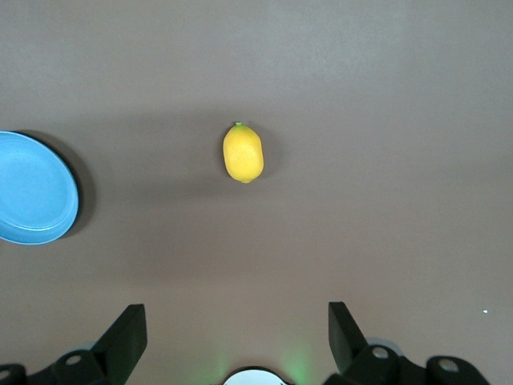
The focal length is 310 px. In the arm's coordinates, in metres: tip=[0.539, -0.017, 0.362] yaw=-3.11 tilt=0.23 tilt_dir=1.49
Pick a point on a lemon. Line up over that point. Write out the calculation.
Lemon: at (243, 152)
Spot straight below the gripper: (253, 162)
Gap right in the picture ≈ -0.016 m
Gap up in the picture ≈ 0.014 m
Picture right, in the arm's axes = (cos(yaw), sin(yaw)) = (cos(-3.11), sin(-3.11)) = (-1.000, -0.032)
Picture up, in the arm's axes = (-sin(yaw), cos(yaw)) = (0.032, -1.000)
Move = gap right × picture right + gap up × picture up = -0.016 × (-1.000, -0.032) + 0.014 × (0.032, -1.000) = (0.016, -0.013) m
New position = tip + move = (0.539, -0.017) + (0.016, -0.013) = (0.555, -0.030) m
Distance to move = √(0.016² + (-0.013)²) = 0.021 m
Already lined up (within 0.02 m)? 0.021 ≥ 0.02, so no
